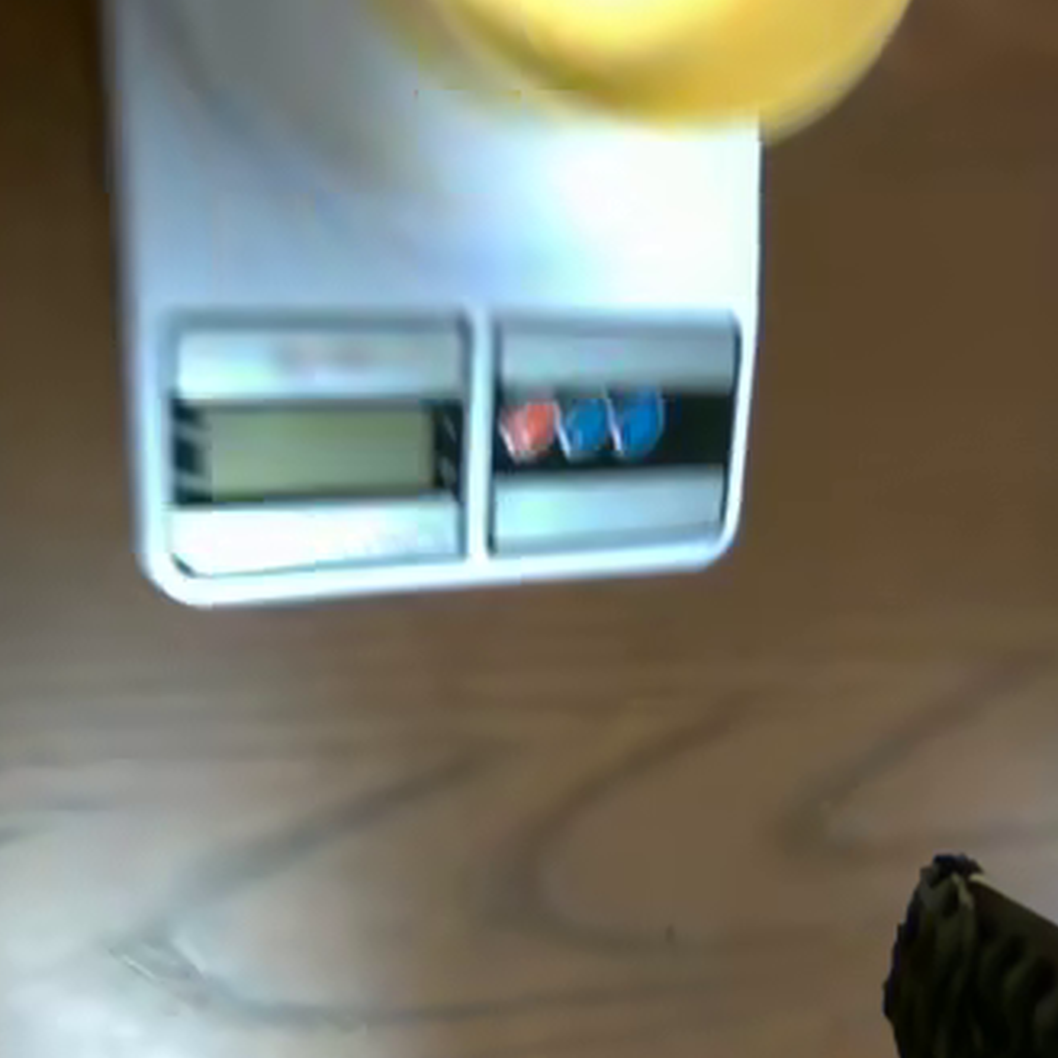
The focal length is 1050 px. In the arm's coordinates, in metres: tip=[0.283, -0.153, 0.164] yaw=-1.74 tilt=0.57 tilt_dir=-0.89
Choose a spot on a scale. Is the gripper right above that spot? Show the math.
Scale: pixel (352, 181)
Where the gripper would land: (153, 682)
Offset right in the image ~ 0.037 m
Offset up in the image ~ 0.111 m
Image right, in the arm's axes = (cos(yaw), sin(yaw)) = (cos(-1.74), sin(-1.74)) = (-0.168, -0.986)
Image up, in the arm's axes = (-sin(yaw), cos(yaw)) = (0.986, -0.168)
Move = offset right * image right + offset up * image up = 0.037 * (-0.168, -0.986) + 0.111 * (0.986, -0.168) = (0.103, -0.055) m
Goal = tip + move = (0.283, -0.153) + (0.103, -0.055) = (0.386, -0.208) m
Distance to move = sqrt(0.103**2 + (-0.055)**2) = 0.117 m
Lined up (within 0.02 m)? 0.117 >= 0.02, so no
